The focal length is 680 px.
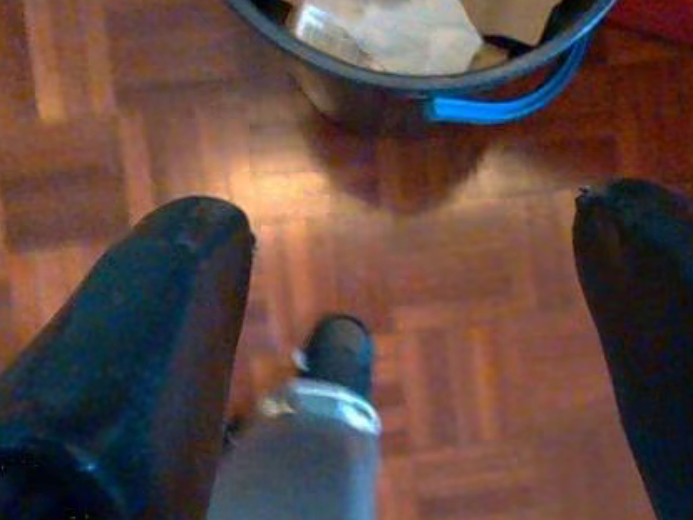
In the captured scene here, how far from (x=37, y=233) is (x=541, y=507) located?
580mm

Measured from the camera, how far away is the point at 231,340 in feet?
0.29

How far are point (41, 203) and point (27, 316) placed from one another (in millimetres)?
115

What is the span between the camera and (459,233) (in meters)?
0.67

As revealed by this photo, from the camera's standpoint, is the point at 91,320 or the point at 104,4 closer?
the point at 91,320

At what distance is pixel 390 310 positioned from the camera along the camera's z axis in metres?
0.68

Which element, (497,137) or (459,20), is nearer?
(459,20)

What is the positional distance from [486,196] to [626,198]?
1.940 ft

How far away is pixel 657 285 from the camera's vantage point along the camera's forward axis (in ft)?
0.24

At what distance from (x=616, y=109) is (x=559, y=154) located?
7.2 centimetres

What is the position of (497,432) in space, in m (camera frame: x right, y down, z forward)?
(0.152, 0.176, 0.667)

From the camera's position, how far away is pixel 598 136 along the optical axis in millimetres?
659

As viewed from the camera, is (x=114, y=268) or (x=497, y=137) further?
(x=497, y=137)

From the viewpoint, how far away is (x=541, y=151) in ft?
2.18

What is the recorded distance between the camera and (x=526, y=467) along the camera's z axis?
2.183ft

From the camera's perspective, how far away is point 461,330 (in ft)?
2.19

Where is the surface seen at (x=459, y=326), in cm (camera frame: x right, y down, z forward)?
(11.2, 6.8, 66.9)
